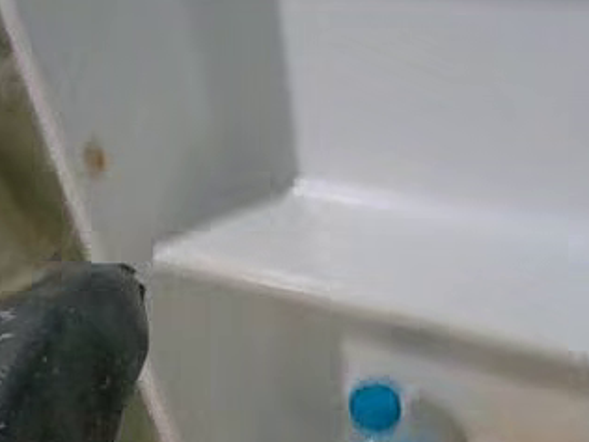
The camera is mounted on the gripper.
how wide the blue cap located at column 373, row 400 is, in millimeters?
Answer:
Best guess: 28 millimeters.
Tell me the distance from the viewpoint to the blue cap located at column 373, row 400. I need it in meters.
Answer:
I'd say 0.418 meters.
